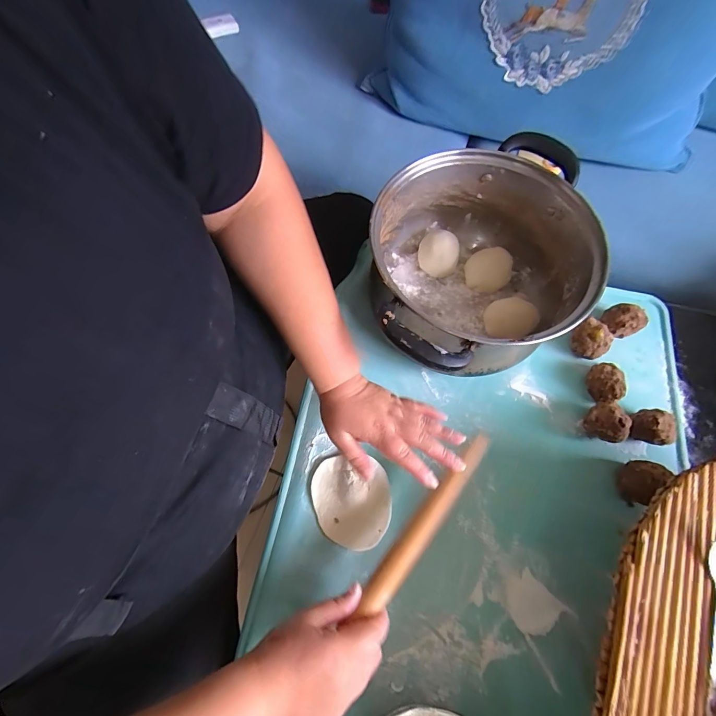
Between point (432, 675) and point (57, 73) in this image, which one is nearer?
point (57, 73)

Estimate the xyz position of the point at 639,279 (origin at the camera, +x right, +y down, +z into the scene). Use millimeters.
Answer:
(545, -152, 695)

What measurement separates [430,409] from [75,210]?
1.082 feet

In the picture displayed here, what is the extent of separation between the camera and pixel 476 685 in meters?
0.362

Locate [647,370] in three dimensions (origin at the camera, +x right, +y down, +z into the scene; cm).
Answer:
(40.1, 1.8, 49.6)

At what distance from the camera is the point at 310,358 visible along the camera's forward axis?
358 millimetres

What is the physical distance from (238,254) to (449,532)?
0.374 meters

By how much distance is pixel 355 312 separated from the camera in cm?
51.7

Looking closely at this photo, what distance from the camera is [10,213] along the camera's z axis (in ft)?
0.434

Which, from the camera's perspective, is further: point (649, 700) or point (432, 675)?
point (432, 675)

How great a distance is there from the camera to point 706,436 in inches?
18.30

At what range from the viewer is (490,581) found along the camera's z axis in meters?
0.397

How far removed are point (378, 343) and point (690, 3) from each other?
0.708 m

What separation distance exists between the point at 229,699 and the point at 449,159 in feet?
1.849

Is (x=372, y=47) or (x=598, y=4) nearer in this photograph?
(x=598, y=4)

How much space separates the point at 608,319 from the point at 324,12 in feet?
3.500

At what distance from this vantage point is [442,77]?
68.4 centimetres

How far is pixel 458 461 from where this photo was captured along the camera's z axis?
1.152 feet

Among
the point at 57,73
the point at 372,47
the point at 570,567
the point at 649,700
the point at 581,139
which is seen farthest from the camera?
the point at 372,47

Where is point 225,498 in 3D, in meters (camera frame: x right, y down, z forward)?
(-0.115, 0.122, 0.312)

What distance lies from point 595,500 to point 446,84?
753 mm

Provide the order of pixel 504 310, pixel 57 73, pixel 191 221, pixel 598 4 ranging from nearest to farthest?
pixel 57 73, pixel 191 221, pixel 504 310, pixel 598 4

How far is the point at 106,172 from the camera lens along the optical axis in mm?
158
